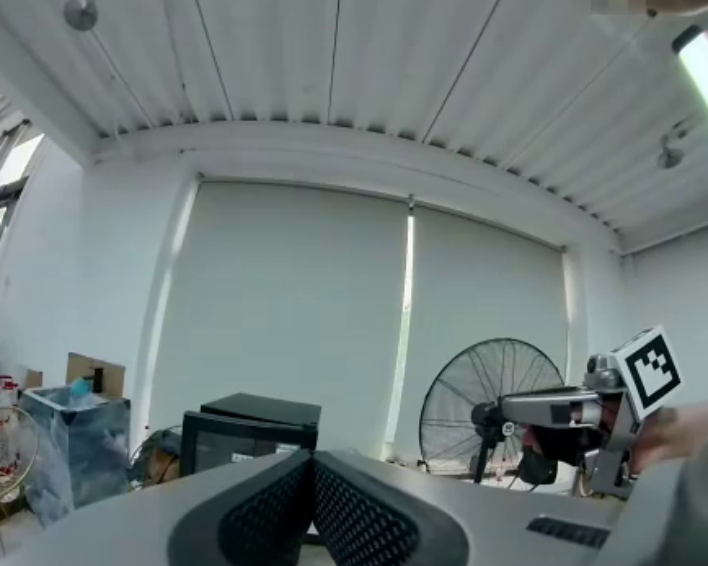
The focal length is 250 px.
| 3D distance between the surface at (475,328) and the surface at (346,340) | 1.03 m |
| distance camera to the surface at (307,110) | 1.65 m |
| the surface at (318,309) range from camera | 1.67 m |
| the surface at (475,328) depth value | 1.85 m |
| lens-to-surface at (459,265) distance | 1.97 m |
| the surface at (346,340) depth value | 1.65 m |
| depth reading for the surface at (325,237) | 1.83 m |
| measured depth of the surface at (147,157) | 1.59 m |
